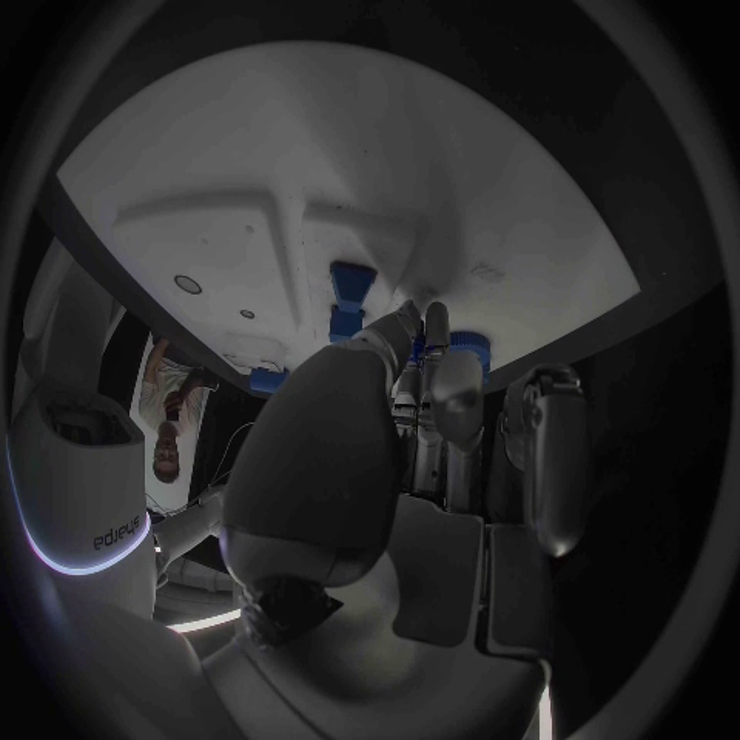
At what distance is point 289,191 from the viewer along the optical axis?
7.4 centimetres

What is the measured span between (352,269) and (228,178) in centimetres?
6.9

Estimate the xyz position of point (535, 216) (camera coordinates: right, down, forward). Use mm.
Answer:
(74, -56, 68)

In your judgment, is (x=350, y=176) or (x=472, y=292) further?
(x=472, y=292)

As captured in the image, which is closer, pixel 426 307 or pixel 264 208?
pixel 264 208

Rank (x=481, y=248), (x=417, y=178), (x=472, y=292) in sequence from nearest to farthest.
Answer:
(x=417, y=178)
(x=481, y=248)
(x=472, y=292)

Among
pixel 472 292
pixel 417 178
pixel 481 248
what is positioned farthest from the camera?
pixel 472 292

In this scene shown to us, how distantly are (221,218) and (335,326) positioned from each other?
0.269ft

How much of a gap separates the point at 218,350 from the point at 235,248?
23.6 cm

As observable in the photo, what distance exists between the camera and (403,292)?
131mm

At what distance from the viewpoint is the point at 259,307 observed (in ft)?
0.46

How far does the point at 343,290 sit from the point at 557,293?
138 millimetres

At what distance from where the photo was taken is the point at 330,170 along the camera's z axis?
0.07 m

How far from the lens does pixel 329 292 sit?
0.12 metres

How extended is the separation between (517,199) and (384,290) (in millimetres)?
78

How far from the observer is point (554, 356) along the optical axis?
0.18m

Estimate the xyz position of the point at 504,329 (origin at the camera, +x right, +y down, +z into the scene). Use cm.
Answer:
(10.9, -2.8, 15.2)

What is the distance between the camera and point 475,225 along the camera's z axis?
0.266 feet

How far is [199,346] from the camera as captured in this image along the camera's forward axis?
263mm

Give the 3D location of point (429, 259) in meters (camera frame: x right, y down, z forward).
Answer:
(0.030, -0.048, 0.105)

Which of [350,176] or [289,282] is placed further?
[289,282]

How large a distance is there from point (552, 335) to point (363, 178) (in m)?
0.18

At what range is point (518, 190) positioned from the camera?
61mm
